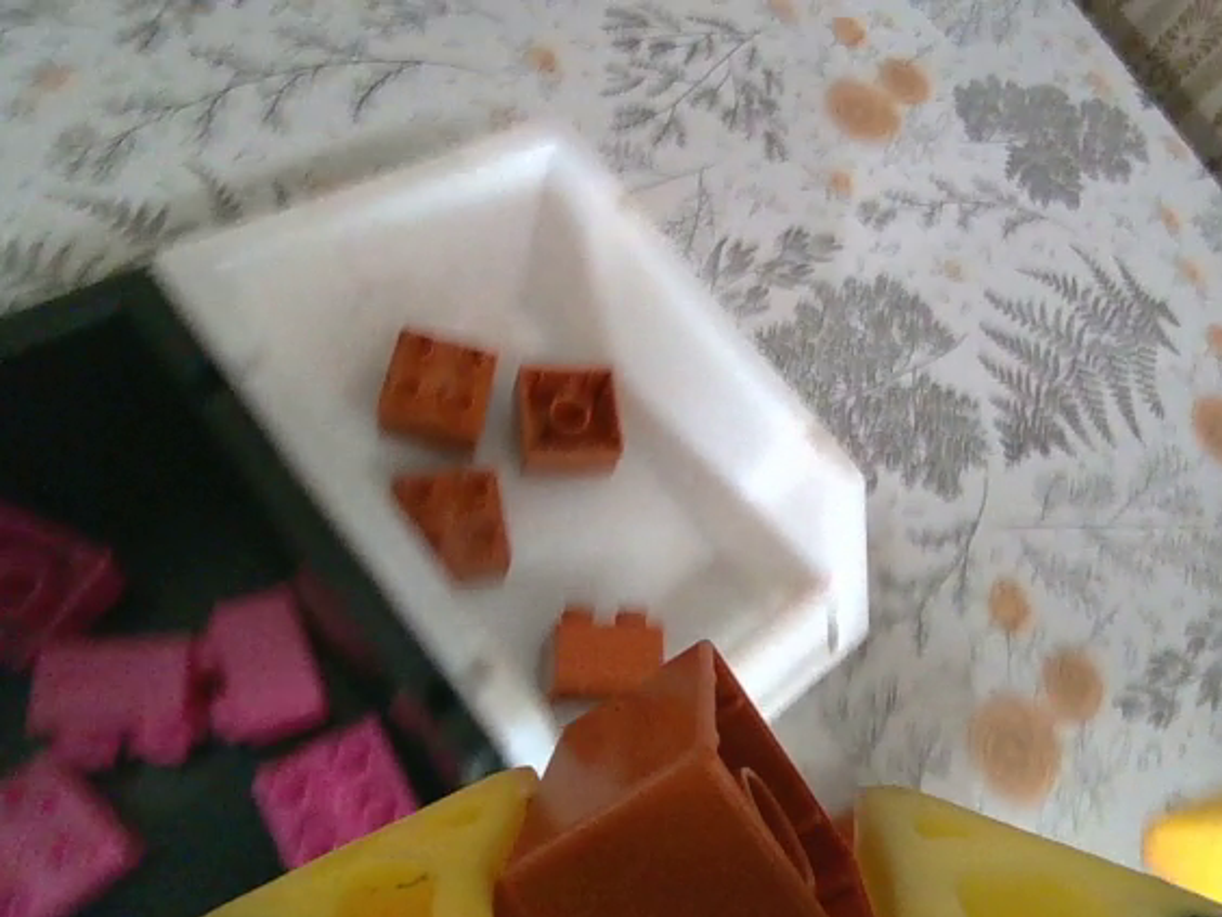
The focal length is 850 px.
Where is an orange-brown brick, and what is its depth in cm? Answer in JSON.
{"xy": [599, 662], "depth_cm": 23.8}
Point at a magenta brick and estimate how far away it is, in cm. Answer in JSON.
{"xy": [339, 790], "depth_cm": 21.6}
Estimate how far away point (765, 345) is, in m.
0.341
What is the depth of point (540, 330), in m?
0.306
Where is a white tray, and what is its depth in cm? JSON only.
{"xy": [724, 530], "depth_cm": 28.8}
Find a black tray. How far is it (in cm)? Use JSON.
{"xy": [126, 443], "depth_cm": 22.3}
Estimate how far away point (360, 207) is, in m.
0.217
